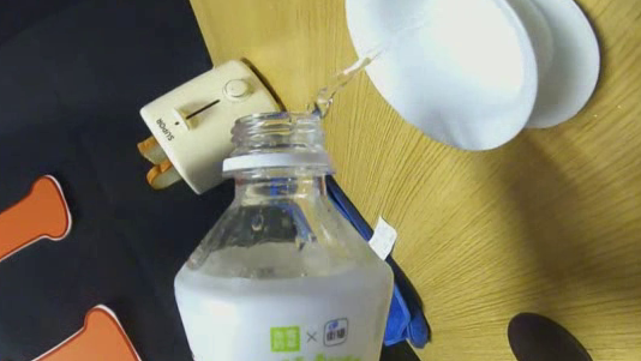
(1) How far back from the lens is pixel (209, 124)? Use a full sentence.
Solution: Seen from the camera, pixel (209, 124) lies at a depth of 18.0 inches.
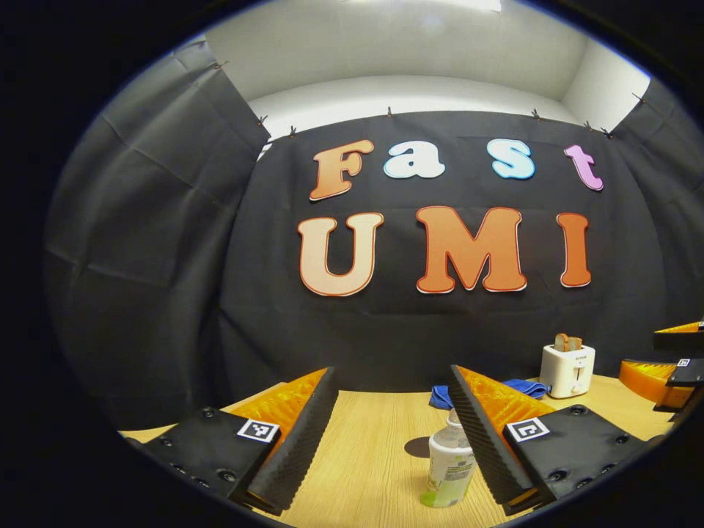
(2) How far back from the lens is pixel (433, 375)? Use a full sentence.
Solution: Seen from the camera, pixel (433, 375) lies at a depth of 25.2 inches.
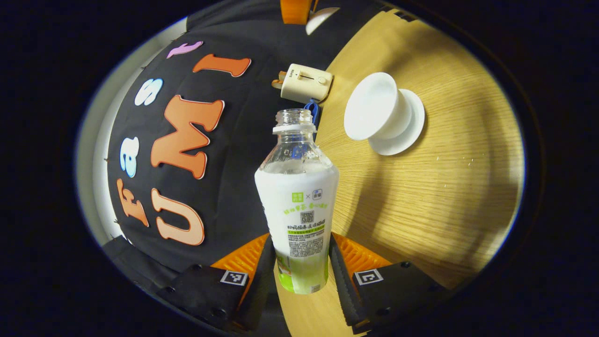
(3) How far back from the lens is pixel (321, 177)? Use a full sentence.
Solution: Seen from the camera, pixel (321, 177) lies at a depth of 3.3 inches.
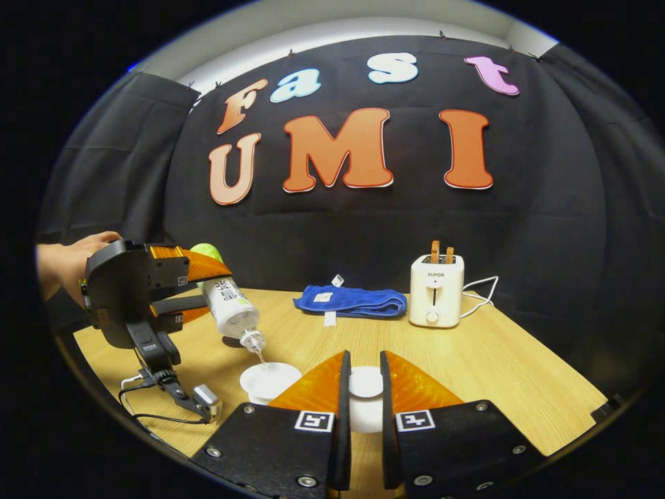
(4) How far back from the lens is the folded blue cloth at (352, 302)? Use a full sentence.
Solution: Seen from the camera, the folded blue cloth at (352, 302) lies at a depth of 22.5 inches.
